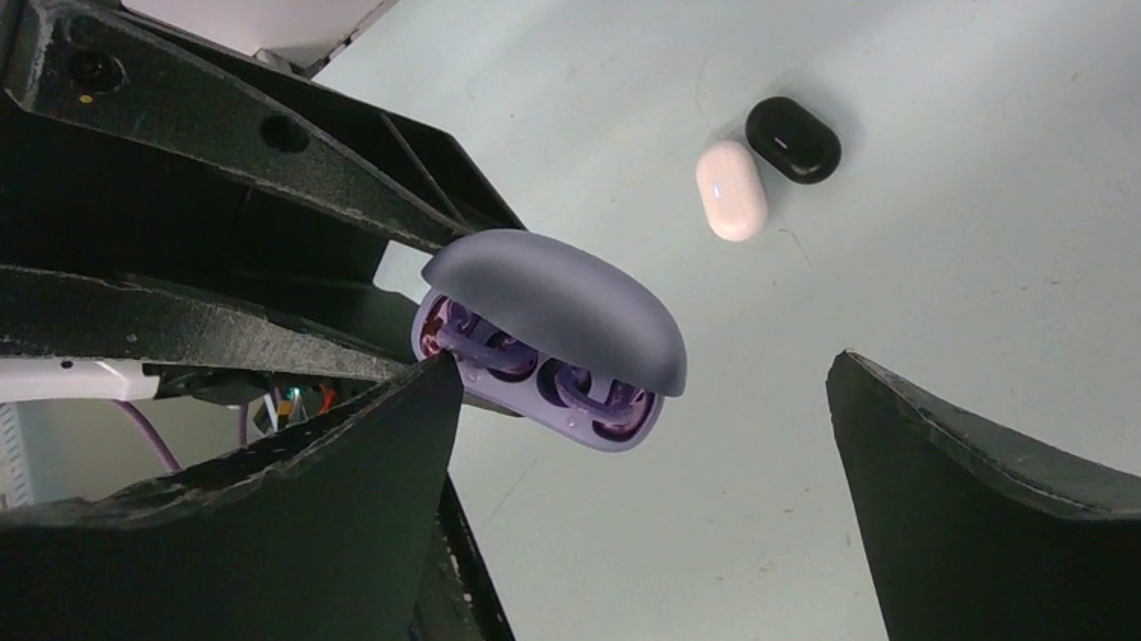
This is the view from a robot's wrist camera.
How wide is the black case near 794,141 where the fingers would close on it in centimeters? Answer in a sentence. The physical width of the black case near 794,141 comes out to 4.0 cm.
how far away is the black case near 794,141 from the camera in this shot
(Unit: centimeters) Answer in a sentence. The black case near 794,141 lies at roughly 40.4 cm from the camera.
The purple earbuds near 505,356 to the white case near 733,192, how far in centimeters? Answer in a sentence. The white case near 733,192 lies at a distance from the purple earbuds of about 28.6 cm.
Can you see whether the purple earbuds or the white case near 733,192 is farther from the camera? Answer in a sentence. Seen from the camera, of the purple earbuds and the white case near 733,192 the further one is the white case.
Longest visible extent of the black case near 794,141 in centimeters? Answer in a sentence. From one end to the other, the black case near 794,141 is roughly 6.6 cm.
